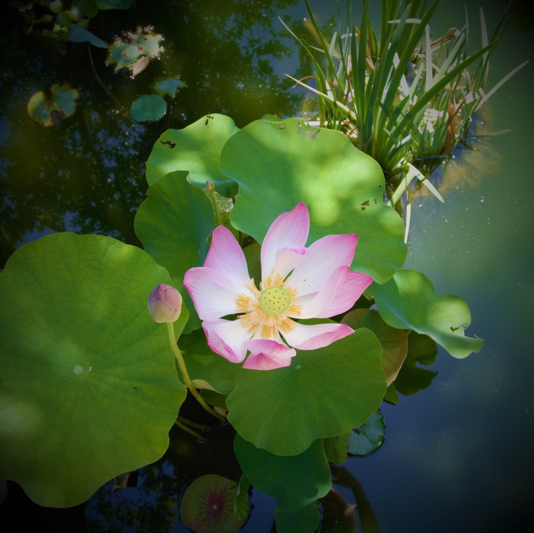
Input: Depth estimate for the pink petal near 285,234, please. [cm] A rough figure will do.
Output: ~57 cm.
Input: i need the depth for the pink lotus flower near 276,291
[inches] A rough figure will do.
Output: ~23 in.
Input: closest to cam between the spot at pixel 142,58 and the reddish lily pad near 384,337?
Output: The reddish lily pad near 384,337.
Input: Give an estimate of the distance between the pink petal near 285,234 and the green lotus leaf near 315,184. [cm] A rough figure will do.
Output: ~11 cm.
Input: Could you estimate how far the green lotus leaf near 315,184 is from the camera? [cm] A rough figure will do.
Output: ~65 cm.
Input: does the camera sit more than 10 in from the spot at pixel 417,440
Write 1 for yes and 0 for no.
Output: 1
